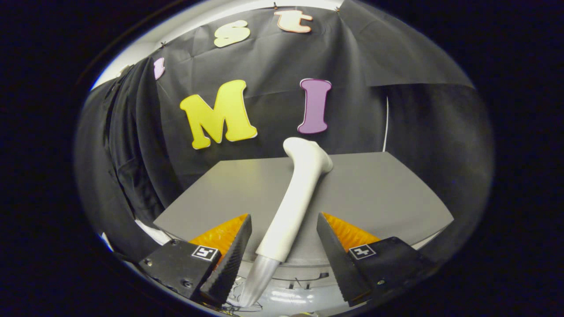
nearer the camera, the spot at pixel (378, 95) or the spot at pixel (387, 171): spot at pixel (387, 171)
lens-to-spot at pixel (305, 55) distance (meters): 0.443
estimated depth of the spot at pixel (227, 134) (meters): 0.609
farther of the spot at pixel (231, 210) and the spot at pixel (380, 163): spot at pixel (380, 163)
the spot at pixel (313, 72) camera depth (meters): 0.485
direct distance the spot at pixel (227, 134)–the spot at pixel (313, 72) (meters): 0.499
